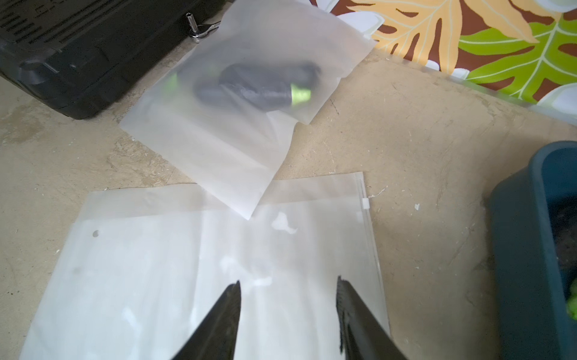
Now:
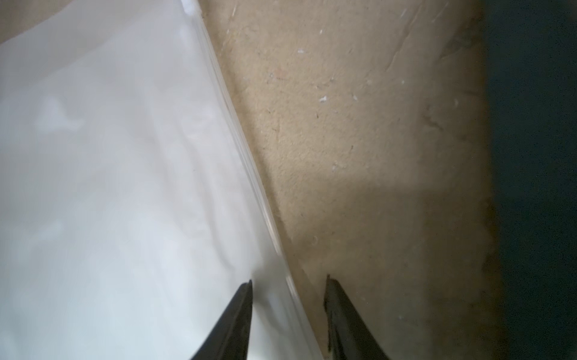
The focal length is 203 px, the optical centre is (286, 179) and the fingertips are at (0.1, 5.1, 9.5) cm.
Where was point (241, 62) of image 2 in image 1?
[380, 234]
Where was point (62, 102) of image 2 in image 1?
[288, 217]
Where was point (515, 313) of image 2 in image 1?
out of view
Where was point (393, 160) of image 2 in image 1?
[450, 313]
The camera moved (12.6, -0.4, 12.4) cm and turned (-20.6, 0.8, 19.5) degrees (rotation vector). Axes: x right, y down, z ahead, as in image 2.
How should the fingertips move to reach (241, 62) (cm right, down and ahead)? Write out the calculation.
Same point in image 1: (380, 234)
Lens distortion: small
With the camera's turn undone = (380, 234) rotated by (20.6, -0.8, -19.5) degrees = (377, 127)
Shift in x = 377 - 241 = 136 px
Pixels from centre = 377 - 286 = 91 px
Depth = (focal length × move right - pixels from centre × move ahead) / shift = (203 × 12.6 - 91 × 12.4) / 136 = (2557.8 - 1128.4) / 136 = 1429.4 / 136 = 10.5 cm
Right of the camera ≈ -2.3 cm
Down from the camera ≈ -5.6 cm
Offset = (right, down, depth) - fingertips = (-2.3, -5.6, 10.5) - (0.1, 5.1, 9.5) = (-2.4, -10.7, 1.0) cm
If I closed now, would that point be between the fingertips? no
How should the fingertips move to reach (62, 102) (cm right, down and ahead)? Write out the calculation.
Same point in image 1: (288, 217)
Lens distortion: small
With the camera's turn undone = (288, 217) rotated by (20.6, -0.8, -19.5) degrees = (285, 142)
Shift in x = 285 - 62 = 223 px
Pixels from centre = 285 - 286 = -1 px
Depth = (focal length × move right - pixels from centre × move ahead) / shift = (203 × 12.6 - (-1) × 12.4) / 223 = (2557.8 - (-12.4)) / 223 = 2570.2 / 223 = 11.5 cm
Right of the camera ≈ -12.8 cm
Down from the camera ≈ -4.1 cm
Offset = (right, down, depth) - fingertips = (-12.8, -4.1, 11.5) - (0.1, 5.1, 9.5) = (-12.9, -9.2, 2.0) cm
If I closed now, would that point be between the fingertips? no
